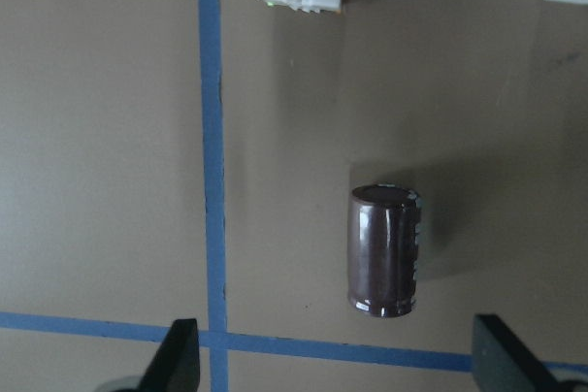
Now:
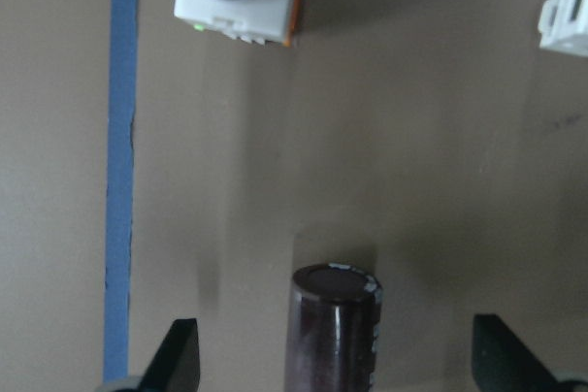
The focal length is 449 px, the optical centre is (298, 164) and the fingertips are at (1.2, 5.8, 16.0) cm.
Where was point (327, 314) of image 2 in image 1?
[380, 215]
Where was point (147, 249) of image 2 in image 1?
[236, 181]
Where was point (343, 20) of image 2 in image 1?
out of view
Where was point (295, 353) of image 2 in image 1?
[356, 246]
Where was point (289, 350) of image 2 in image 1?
[351, 245]
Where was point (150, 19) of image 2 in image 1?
[230, 0]
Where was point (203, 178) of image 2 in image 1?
[276, 123]
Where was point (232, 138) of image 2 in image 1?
[297, 90]
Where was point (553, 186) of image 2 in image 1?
[557, 112]
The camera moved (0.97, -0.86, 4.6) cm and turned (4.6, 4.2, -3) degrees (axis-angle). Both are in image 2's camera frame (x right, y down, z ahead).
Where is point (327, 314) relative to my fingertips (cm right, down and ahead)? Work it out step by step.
Match in image 1: (380, 215)
Lens distortion: small
Without the rotation = (380, 215) rotated by (-4.6, -4.2, 3) degrees = (343, 255)
Disparity in y = 255 - 314 = -59 px
Pixels from centre = 255 - 164 = 91 px
Depth = (focal length * move down - pixels from centre * move ahead) / disparity = (449 * (-0.86) - 91 * 4.6) / (-59) = (-386.14 - 418.6) / (-59) = -804.74 / (-59) = 13.6 cm
Right of the camera = (x - centre x) * depth / focal length = (327 - 298) * 13.6 / 449 = 0.9 cm
Down from the camera = (y - centre y) * depth / focal length = (314 - 164) * 13.6 / 449 = 4.5 cm
Offset = (right, down, depth) - fingertips = (0.9, 4.5, 13.6) - (1.2, 5.8, 16.0) = (-0.3, -1.3, -2.4) cm
Between the fingers? maybe
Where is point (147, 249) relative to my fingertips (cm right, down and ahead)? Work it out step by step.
Match in image 1: (236, 181)
Lens distortion: small
Without the rotation = (236, 181) rotated by (-4.6, -4.2, 3) degrees = (200, 214)
Disparity in x = 200 - 147 = 53 px
Pixels from centre = 200 - 298 = -98 px
Depth = (focal length * move right - pixels from centre * move ahead) / disparity = (449 * 0.97 - (-98) * 4.6) / 53 = (435.53 - (-450.8)) / 53 = 886.33 / 53 = 16.7 cm
Right of the camera = (x - centre x) * depth / focal length = (147 - 298) * 16.7 / 449 = -5.6 cm
Down from the camera = (y - centre y) * depth / focal length = (249 - 164) * 16.7 / 449 = 3.2 cm
Offset = (right, down, depth) - fingertips = (-5.6, 3.2, 16.7) - (1.2, 5.8, 16.0) = (-6.8, -2.6, 0.7) cm
Between the fingers? no
